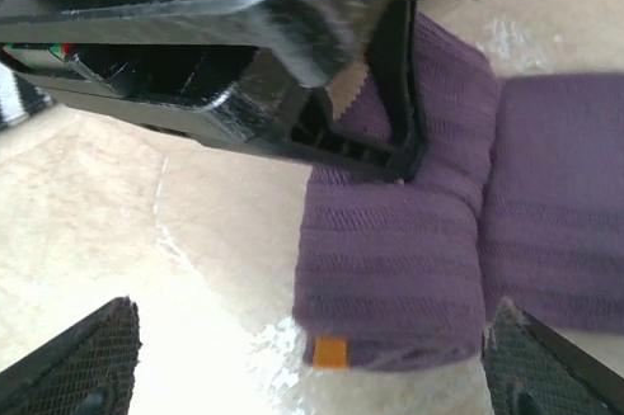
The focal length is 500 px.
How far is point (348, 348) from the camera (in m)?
0.127
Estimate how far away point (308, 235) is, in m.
0.136
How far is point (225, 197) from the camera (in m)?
0.185
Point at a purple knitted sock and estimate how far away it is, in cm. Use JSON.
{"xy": [390, 300], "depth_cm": 12.4}
